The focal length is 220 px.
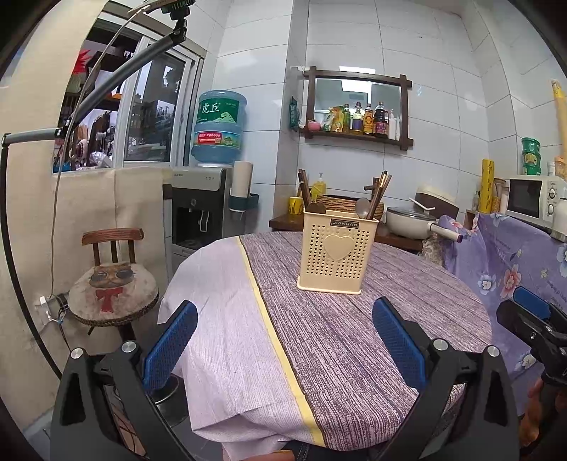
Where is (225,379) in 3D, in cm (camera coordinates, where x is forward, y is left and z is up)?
(19.9, 6.5, -15.6)

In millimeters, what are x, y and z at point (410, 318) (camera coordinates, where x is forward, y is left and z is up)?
(328, -229, -147)

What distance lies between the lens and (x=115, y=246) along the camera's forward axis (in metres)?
0.635

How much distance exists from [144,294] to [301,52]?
1669 mm

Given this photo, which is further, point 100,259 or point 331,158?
point 331,158

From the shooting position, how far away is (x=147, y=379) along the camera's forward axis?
0.053 m

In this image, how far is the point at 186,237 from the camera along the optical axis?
107.7 cm

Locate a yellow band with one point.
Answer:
[269, 319]

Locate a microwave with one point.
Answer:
(531,198)

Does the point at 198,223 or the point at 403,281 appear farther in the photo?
the point at 198,223

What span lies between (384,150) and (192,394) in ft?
5.011

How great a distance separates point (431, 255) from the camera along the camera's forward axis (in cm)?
88.9

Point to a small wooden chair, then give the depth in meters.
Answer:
(113, 283), 0.497 meters

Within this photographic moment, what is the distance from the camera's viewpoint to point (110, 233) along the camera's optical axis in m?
0.609

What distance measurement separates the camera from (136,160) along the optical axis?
82.2 centimetres

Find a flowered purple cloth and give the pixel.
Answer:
[514,255]

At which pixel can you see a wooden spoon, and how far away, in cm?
(316,207), 42.0 cm

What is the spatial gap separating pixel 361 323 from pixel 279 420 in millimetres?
213

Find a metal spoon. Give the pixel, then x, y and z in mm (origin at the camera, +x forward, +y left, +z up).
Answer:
[362, 207], at (422, -160, 63)

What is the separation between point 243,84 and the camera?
103.9cm

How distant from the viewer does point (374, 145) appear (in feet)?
4.181

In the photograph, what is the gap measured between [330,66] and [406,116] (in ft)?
2.172

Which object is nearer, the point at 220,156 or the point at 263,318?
the point at 263,318
